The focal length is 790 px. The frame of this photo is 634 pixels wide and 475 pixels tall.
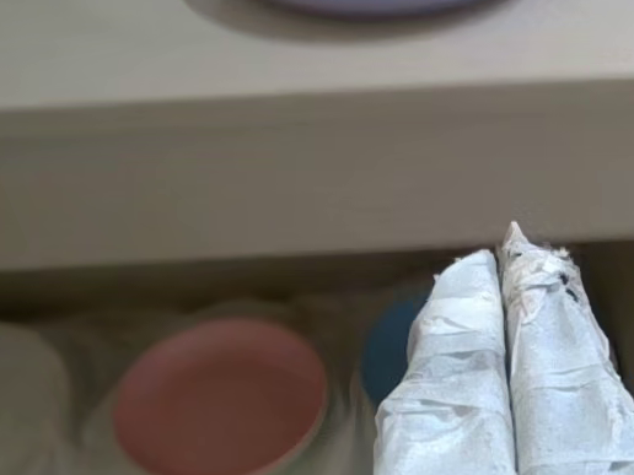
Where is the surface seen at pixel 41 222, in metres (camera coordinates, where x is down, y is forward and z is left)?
(-0.006, 0.414, 0.132)

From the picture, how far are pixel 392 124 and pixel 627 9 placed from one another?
0.134m

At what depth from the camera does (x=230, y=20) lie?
0.409 m

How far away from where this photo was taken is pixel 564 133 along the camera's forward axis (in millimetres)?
360

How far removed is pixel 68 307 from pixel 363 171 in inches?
25.48

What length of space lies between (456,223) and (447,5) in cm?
10.5

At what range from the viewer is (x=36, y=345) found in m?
0.845

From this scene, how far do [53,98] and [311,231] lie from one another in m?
0.130

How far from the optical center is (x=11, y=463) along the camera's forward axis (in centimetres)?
74.9

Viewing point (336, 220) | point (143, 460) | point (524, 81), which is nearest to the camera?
point (524, 81)

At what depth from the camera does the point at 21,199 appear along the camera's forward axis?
0.403 metres

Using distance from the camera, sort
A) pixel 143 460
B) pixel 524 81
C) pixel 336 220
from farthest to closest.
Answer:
1. pixel 143 460
2. pixel 336 220
3. pixel 524 81

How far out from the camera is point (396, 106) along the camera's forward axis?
1.166 ft

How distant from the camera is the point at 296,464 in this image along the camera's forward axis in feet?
2.237

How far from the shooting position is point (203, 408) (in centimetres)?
75.0

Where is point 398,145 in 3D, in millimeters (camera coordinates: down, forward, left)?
(-42, 368, -39)

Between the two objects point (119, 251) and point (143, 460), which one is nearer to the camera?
point (119, 251)

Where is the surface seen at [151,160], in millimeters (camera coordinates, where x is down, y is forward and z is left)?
(-34, 382, 73)

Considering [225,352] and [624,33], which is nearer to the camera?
[624,33]

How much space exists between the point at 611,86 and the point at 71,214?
262 millimetres

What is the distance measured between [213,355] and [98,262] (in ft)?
1.218

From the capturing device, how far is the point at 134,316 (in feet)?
2.977
